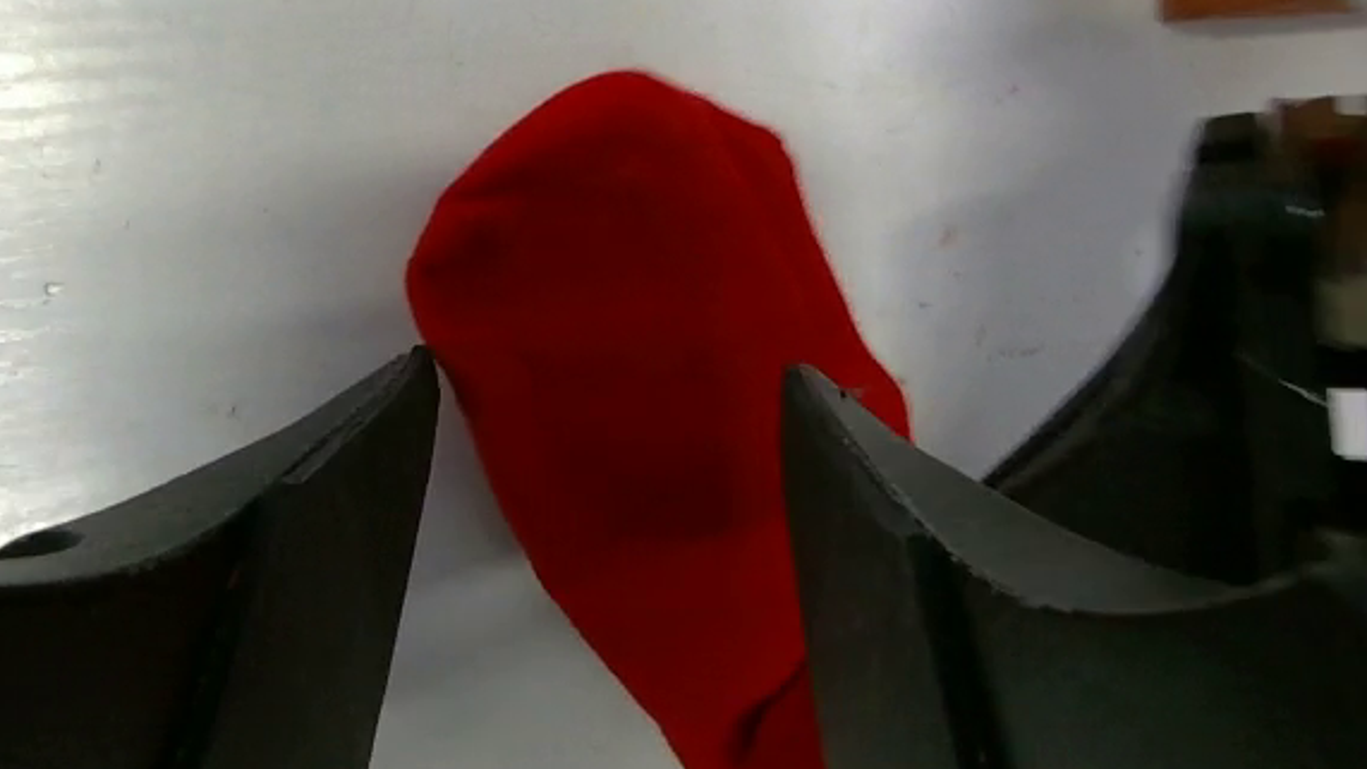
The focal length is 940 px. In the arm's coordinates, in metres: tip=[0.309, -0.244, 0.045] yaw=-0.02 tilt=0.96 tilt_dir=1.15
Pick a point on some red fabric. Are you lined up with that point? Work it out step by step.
Red fabric: pixel (616, 276)
Going straight down, the gripper lands at: (537, 360)
Offset right in the picture ≈ 0.015 m
Offset up in the picture ≈ 0.016 m
Picture right, in the arm's axes = (cos(yaw), sin(yaw)) = (cos(-0.02), sin(-0.02)) = (1.000, -0.020)
Picture up, in the arm's axes = (-sin(yaw), cos(yaw)) = (0.020, 1.000)
Move = offset right * picture right + offset up * picture up = 0.015 * (1.000, -0.020) + 0.016 * (0.020, 1.000) = (0.015, 0.016) m
Goal = tip + move = (0.309, -0.244) + (0.015, 0.016) = (0.324, -0.228) m
Length of the move = sqrt(0.015^2 + 0.016^2) = 0.022 m
Lined up (within 0.02 m)? 0.022 >= 0.02, so no
